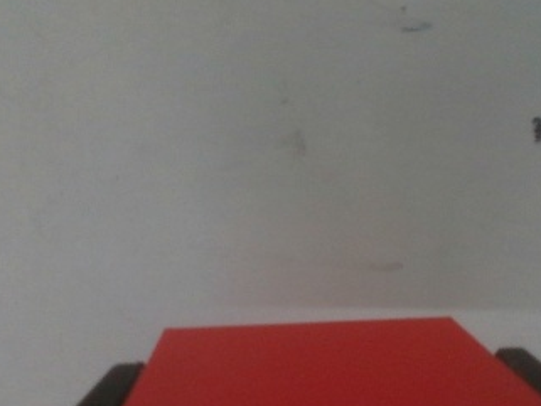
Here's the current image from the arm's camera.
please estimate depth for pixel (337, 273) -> 17.2 cm
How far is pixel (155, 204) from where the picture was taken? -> 17.1 cm
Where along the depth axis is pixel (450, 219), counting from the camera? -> 17.0 cm
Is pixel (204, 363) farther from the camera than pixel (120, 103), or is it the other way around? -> pixel (120, 103)
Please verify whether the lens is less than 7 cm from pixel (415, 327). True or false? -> false
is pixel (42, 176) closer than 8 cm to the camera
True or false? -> false
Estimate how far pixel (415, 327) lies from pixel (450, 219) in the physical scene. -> 3.2 cm
